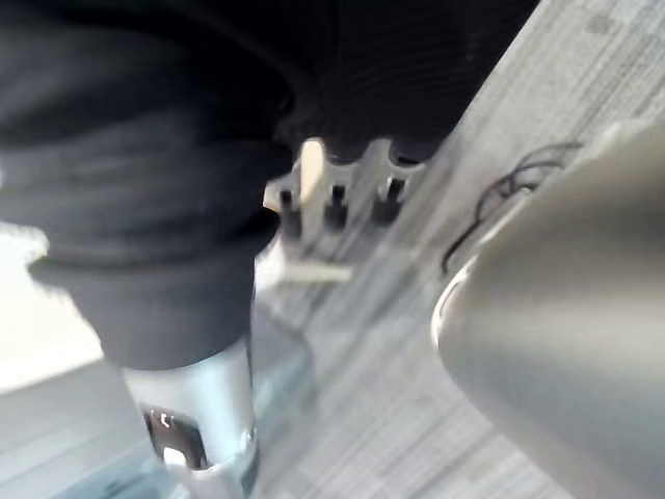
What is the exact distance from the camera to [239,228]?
0.061m

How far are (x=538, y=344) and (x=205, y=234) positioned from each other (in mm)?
93

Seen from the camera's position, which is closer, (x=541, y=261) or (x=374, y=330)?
(x=541, y=261)

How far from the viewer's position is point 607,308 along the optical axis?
0.252 ft

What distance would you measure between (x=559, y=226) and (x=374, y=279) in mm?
547

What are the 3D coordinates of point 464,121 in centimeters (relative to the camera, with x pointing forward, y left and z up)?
(56.6, -25.4, 25.3)

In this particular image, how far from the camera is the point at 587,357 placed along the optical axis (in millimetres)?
77

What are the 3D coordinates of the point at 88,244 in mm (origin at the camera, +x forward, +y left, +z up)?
(53, 39, 3)

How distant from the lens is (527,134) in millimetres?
532

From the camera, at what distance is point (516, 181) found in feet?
1.790

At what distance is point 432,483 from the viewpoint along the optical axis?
67.5 cm

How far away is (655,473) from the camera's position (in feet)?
0.203

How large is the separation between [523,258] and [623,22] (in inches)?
25.04

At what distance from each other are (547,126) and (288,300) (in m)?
0.610

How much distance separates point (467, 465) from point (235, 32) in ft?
2.646

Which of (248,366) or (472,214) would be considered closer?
(248,366)

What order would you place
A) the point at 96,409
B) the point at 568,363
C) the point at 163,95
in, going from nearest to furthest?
the point at 163,95
the point at 568,363
the point at 96,409

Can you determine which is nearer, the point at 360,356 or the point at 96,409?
the point at 96,409

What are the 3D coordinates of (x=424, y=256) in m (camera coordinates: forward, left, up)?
(0.626, -0.200, 0.011)

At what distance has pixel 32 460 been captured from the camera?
28.5 cm

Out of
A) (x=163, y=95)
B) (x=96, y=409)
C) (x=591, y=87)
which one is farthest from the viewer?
(x=591, y=87)

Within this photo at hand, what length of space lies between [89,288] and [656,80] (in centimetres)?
73.2

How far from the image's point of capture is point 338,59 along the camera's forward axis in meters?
0.063
